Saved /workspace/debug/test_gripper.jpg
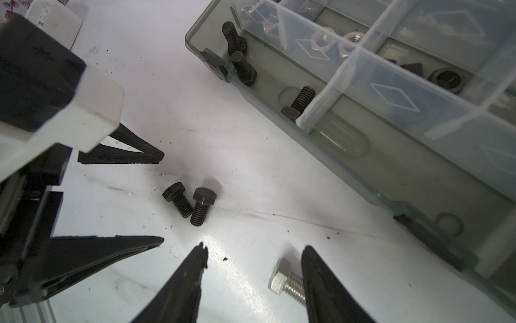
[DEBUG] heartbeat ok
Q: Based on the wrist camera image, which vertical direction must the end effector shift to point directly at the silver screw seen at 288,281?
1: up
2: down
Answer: 2
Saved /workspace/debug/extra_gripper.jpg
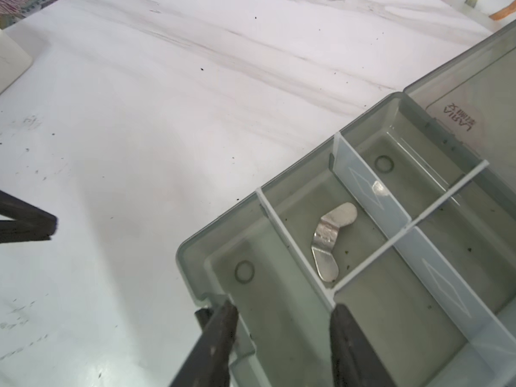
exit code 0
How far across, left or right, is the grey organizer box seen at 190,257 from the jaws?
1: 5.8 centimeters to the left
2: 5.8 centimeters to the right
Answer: 1
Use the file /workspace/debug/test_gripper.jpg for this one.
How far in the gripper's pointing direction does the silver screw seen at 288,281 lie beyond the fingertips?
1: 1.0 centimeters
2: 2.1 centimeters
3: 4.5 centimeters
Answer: 2
